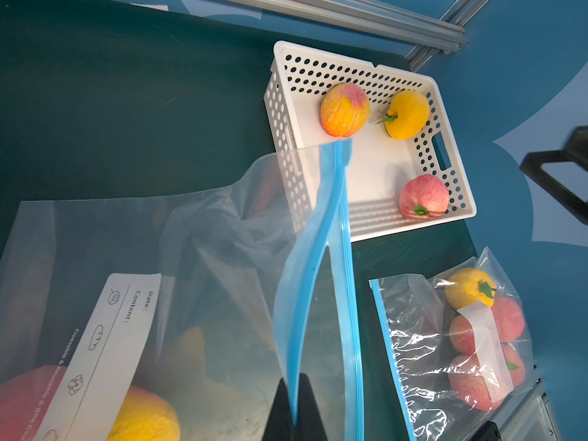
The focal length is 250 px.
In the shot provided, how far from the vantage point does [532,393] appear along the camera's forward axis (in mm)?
499

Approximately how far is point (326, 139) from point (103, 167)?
0.31 meters

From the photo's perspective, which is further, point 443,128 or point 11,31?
point 443,128

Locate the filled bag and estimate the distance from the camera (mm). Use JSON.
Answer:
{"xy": [414, 344], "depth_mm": 362}

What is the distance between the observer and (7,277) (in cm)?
21.2

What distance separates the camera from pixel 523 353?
0.41 meters

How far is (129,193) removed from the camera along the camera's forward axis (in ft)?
0.90

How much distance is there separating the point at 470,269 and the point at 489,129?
281 millimetres

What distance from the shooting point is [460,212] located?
1.433ft

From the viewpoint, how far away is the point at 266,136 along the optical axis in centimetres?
37.0

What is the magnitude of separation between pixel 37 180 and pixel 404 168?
0.53 meters

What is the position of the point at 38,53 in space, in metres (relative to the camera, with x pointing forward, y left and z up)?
(0.272, 0.270, 0.165)

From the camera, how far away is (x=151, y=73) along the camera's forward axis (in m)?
0.32

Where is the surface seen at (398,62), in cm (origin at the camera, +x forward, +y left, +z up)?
(57.0, -23.2, 32.7)

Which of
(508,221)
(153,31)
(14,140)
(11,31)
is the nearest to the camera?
(14,140)

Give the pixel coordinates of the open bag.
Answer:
(174, 236)

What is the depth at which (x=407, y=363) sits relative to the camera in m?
0.35

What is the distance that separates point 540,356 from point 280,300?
71.1 cm

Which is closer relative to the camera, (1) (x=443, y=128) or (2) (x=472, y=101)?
(1) (x=443, y=128)

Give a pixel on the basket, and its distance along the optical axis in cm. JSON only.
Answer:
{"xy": [280, 110], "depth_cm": 33.7}
